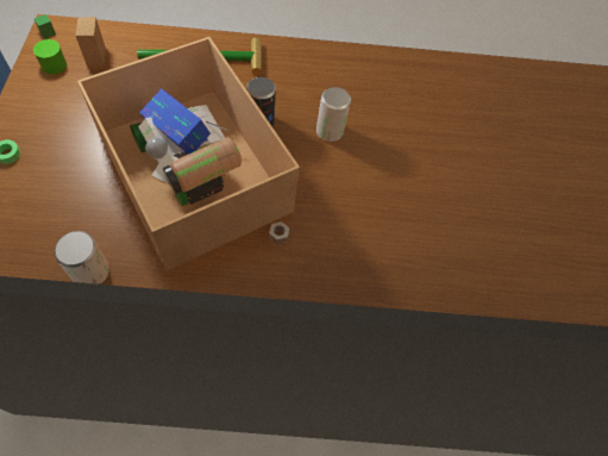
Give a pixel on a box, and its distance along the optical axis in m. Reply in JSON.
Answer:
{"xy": [91, 41], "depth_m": 1.220}

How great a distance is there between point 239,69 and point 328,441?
1.074 metres

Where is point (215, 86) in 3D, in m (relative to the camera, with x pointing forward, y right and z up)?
(1.237, -0.215, 0.345)

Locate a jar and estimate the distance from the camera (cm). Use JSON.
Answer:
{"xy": [202, 166], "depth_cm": 98.1}

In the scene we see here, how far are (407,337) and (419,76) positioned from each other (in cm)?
92.0

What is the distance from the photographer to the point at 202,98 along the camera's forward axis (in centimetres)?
126.4

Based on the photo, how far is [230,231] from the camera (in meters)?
1.049

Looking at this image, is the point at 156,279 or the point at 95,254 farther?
the point at 156,279

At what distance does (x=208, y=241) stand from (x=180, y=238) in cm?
8.1

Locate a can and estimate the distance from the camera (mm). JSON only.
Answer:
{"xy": [333, 113], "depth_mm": 1143}

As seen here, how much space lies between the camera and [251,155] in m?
1.193

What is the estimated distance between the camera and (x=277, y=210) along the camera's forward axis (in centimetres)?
108.5

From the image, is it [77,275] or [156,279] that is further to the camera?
[156,279]

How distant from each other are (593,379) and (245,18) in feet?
6.868

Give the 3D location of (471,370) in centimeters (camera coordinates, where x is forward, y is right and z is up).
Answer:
(75.6, 24.1, -20.5)

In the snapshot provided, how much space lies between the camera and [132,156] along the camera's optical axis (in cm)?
116.4

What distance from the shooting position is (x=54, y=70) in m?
1.257

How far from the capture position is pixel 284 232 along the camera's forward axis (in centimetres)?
108.4

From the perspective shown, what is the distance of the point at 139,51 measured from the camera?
1292 mm
